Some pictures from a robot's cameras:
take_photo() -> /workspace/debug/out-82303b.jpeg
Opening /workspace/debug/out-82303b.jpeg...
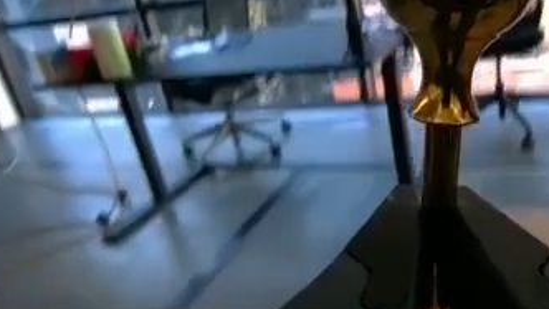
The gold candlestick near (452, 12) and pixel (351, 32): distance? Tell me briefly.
1.90m or so.
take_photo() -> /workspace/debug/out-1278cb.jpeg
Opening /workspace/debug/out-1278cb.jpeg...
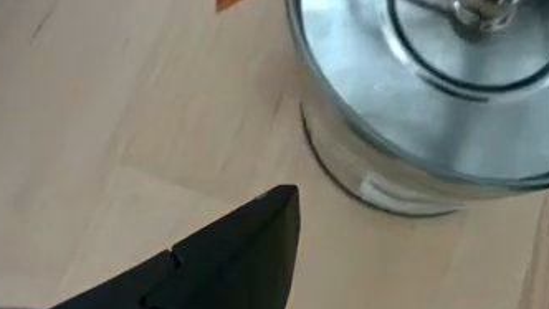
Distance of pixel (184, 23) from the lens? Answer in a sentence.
The depth is 0.19m.
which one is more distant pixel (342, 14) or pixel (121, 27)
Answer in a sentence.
It's pixel (121, 27).
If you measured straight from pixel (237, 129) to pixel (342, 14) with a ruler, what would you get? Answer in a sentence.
I'd say 0.08m.
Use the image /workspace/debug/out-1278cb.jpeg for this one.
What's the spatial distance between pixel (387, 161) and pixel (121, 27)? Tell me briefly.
About 0.12m.
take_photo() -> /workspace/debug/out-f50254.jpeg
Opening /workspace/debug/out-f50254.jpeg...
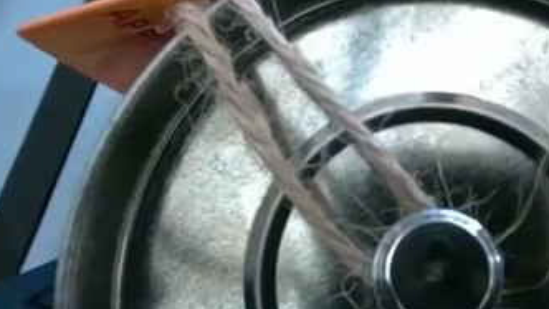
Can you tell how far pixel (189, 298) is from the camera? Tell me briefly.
0.07m.
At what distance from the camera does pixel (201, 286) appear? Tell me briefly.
0.07m from the camera.
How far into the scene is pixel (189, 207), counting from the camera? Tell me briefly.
Roughly 0.08m from the viewpoint.
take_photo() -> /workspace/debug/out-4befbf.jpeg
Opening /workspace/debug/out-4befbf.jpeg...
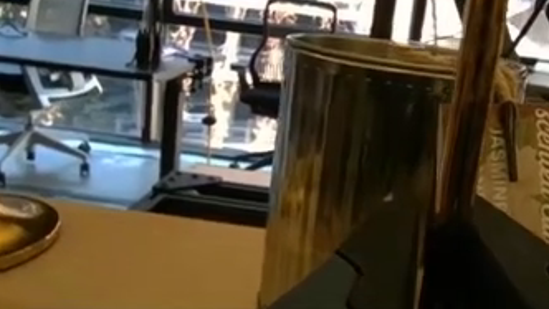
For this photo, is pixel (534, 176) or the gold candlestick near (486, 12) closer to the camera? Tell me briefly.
the gold candlestick near (486, 12)
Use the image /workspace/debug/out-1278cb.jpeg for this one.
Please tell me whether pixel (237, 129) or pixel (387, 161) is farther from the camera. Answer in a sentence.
That would be pixel (237, 129).
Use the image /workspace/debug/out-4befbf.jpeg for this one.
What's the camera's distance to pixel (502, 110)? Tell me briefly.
Approximately 0.13m.
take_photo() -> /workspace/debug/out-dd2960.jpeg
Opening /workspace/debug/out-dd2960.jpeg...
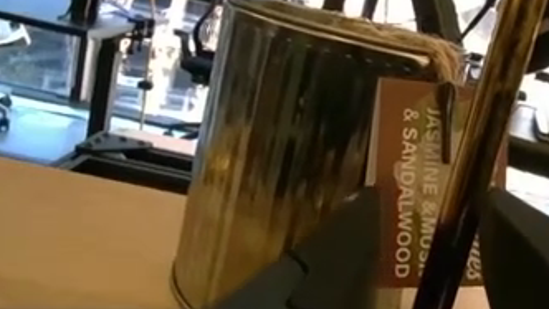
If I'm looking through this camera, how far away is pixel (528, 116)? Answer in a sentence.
It's 1.01m away.
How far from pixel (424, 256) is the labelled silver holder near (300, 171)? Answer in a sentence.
It comes to 0.04m.
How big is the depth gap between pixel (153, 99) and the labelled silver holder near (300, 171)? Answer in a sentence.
The gap is 3.14m.
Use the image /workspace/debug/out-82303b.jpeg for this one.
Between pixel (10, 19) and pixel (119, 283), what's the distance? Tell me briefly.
Roughly 3.13m in a straight line.
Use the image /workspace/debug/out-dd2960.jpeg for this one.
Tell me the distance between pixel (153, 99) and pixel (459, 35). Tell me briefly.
Straight line: 2.87m.
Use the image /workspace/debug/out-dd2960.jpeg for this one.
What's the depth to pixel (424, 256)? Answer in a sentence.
It's 0.13m away.
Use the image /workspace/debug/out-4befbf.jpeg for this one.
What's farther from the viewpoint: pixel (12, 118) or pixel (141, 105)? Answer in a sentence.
Pixel (141, 105), it's more distant.
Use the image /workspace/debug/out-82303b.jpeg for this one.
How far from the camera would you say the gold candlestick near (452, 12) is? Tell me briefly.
Maybe 0.08m.
